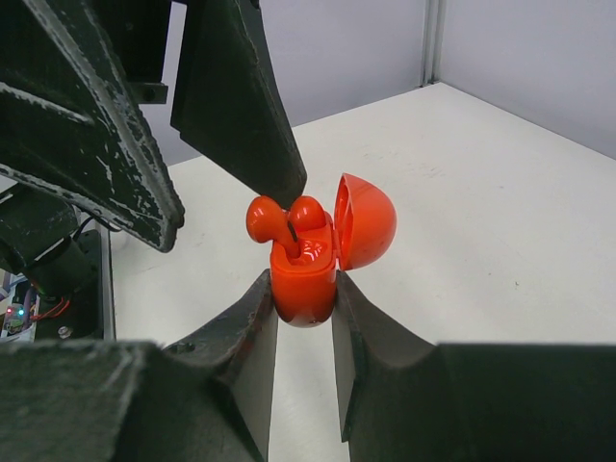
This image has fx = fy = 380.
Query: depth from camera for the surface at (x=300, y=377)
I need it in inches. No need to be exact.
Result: Estimated at 14 in.
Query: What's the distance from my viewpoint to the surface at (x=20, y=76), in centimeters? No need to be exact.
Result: Estimated at 10 cm.
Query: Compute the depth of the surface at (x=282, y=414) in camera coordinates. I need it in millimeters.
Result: The surface at (x=282, y=414) sits about 324 mm away.
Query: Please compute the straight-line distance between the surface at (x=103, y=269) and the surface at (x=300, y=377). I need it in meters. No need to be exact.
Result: Best guess: 0.30 m.
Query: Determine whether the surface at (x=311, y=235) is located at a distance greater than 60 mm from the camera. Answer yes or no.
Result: Yes.
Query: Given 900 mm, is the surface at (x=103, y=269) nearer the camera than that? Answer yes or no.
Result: Yes.
